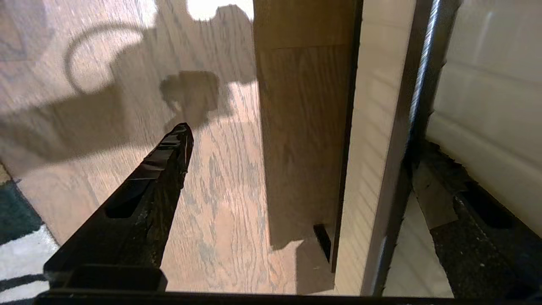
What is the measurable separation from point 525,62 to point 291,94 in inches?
11.66

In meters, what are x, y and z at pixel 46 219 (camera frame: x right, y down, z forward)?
(-0.346, 0.100, 0.415)

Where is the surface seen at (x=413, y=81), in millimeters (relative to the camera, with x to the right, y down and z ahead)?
(91, -47, 176)

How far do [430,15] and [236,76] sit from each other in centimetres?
25.4

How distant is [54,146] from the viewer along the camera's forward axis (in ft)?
1.200

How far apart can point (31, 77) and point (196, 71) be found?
0.191 m

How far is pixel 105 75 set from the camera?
0.335m

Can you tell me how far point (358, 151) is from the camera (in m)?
0.287

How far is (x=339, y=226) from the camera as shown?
382 mm

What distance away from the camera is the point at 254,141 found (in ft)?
1.374

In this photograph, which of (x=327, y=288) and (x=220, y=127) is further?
(x=327, y=288)

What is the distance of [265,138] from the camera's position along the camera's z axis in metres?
0.420

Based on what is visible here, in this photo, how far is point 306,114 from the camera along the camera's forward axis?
0.411m

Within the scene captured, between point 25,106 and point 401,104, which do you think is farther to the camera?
point 25,106

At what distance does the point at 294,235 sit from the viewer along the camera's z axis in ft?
1.768

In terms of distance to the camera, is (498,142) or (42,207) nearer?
(498,142)

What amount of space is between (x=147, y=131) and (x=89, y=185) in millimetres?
128
